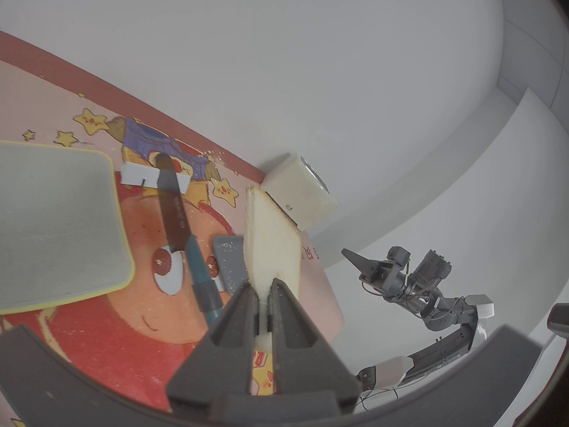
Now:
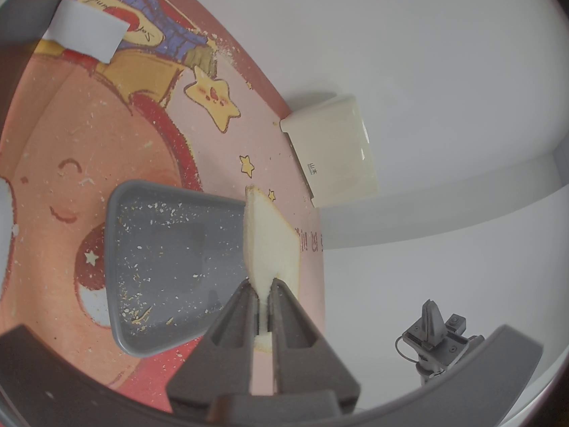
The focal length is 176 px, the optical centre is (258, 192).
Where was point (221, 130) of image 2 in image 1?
[234, 206]
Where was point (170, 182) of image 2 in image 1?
[225, 235]
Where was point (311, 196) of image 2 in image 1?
[295, 225]
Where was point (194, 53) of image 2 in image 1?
[207, 170]
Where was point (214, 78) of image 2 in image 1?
[220, 179]
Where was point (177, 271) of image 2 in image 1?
[239, 268]
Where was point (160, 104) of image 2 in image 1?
[208, 204]
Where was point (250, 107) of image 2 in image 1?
[242, 186]
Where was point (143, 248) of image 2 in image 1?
[225, 260]
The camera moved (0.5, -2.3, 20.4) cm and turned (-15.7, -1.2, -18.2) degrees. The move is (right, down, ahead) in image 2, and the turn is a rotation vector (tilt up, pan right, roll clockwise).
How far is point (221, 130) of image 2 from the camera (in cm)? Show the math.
Same point in image 1: (234, 206)
Lens distortion: small
With the camera's turn undone = (234, 206) rotated by (15.7, 1.2, 18.2) degrees = (242, 150)
Parallax in x = 242 - 221 = 21 px
Pixels from centre = 242 - 258 = -16 px
Depth = (focal length * move right - pixels from centre * move ahead) / parallax = (176 * 0.5 - (-16) * 20.4) / 21 = (88 - (-326.4)) / 21 = 414.4 / 21 = 19.7 cm
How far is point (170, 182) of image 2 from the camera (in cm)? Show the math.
Same point in image 1: (225, 235)
Lens distortion: too large to triangulate
Estimated depth ~ 12.7 cm
